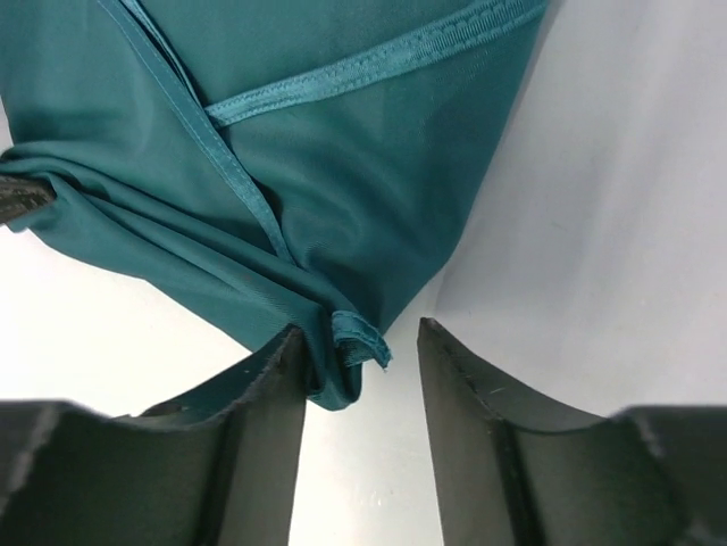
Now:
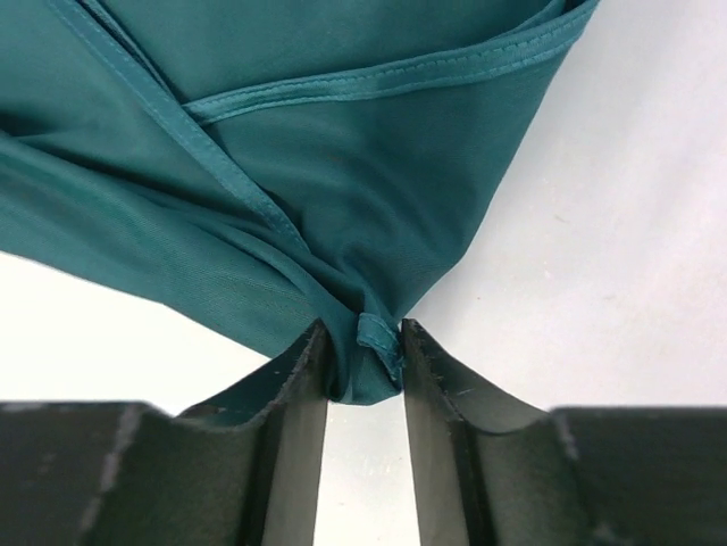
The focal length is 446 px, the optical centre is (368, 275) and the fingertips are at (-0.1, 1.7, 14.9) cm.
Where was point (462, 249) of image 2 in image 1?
[448, 252]
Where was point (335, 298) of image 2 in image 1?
[312, 300]
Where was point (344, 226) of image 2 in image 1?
[330, 226]
